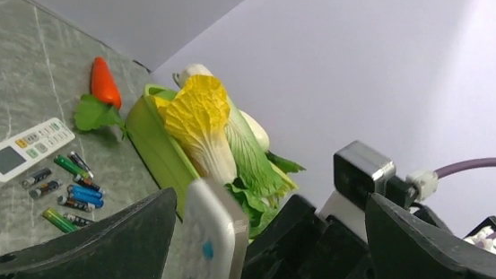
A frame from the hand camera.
**How far are the fingers' ends from the green battery near (63, 224)?**
0.32 metres

**How far off is the remote control near (21, 151) from the hand's fingertips?**
0.35 metres

